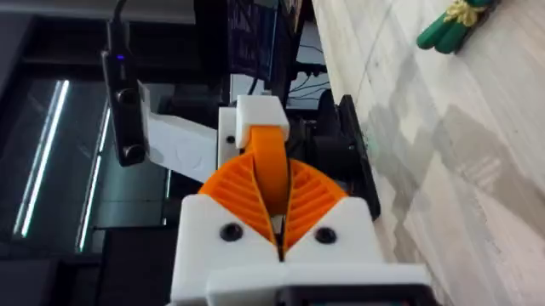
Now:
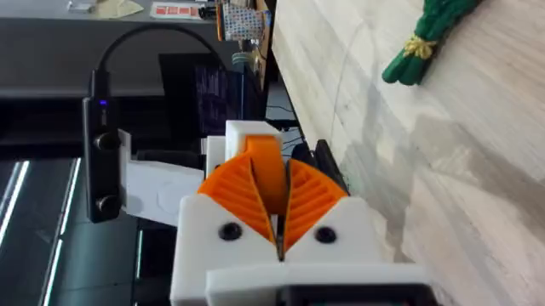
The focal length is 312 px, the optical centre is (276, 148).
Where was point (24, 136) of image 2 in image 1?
[63, 56]
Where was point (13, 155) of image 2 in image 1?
[54, 74]
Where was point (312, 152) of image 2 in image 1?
[336, 106]
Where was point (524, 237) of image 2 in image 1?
[528, 232]
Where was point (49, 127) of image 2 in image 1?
[86, 49]
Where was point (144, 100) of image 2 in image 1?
[176, 28]
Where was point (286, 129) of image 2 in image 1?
[316, 74]
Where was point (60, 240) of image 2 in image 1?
[99, 156]
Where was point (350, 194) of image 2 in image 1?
[367, 155]
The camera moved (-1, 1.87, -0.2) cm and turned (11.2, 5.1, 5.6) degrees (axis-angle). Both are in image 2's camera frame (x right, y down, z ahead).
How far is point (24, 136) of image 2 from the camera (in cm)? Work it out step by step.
In image 1: (63, 56)
Lens distortion: small
Without the rotation = (63, 56) rotated by (-11.2, -5.1, -5.6) degrees = (22, 138)
Shift in x = 22 − 24 = -2 px, too small to triangulate
Estimated depth ≈ 273.2 cm
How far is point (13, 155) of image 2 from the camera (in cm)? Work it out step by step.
In image 1: (54, 74)
Lens distortion: small
Without the rotation = (54, 74) rotated by (-11.2, -5.1, -5.6) degrees = (11, 158)
Shift in y = 158 − 155 = 3 px, too small to triangulate
Estimated depth ≈ 276.4 cm
